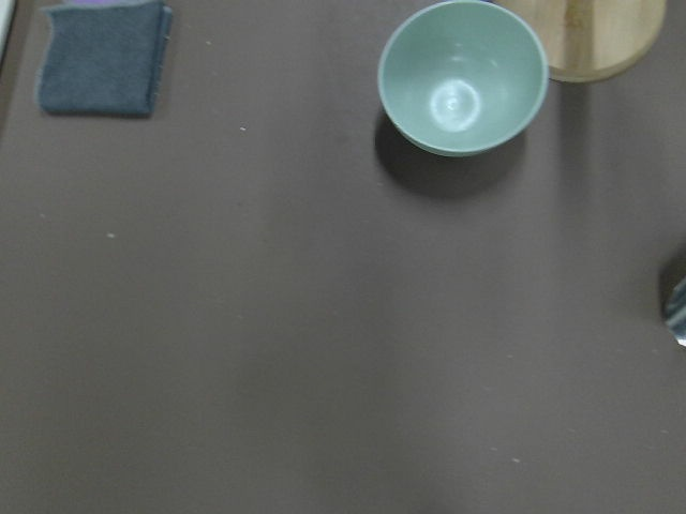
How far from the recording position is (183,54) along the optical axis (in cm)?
49.8

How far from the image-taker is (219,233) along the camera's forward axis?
462 millimetres

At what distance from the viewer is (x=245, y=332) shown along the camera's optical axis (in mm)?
442

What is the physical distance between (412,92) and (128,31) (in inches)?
11.67

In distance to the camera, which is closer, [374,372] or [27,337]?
[374,372]

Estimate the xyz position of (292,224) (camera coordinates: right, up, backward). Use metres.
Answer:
(-0.048, 0.029, -0.455)

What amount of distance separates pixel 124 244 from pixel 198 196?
8.4cm

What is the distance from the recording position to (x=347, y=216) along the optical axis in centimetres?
45.0

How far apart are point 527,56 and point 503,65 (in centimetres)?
2.7

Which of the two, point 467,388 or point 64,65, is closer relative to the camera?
point 467,388

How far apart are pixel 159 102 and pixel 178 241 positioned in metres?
0.145

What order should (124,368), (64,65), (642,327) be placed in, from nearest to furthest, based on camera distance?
(642,327)
(124,368)
(64,65)

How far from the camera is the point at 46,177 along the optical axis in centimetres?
49.4

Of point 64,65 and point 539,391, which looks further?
point 64,65

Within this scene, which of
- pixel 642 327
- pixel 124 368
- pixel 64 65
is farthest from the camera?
pixel 64 65

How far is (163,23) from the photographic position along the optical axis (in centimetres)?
50.0

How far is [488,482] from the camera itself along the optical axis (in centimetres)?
40.2

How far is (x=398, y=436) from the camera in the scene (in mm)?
415

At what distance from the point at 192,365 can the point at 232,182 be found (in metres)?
0.172

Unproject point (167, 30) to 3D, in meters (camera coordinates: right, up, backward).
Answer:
(-0.180, 0.229, -0.504)

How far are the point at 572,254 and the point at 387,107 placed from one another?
0.200 m

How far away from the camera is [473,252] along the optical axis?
0.432 meters

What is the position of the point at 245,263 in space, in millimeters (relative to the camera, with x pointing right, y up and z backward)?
(-90, -8, -454)
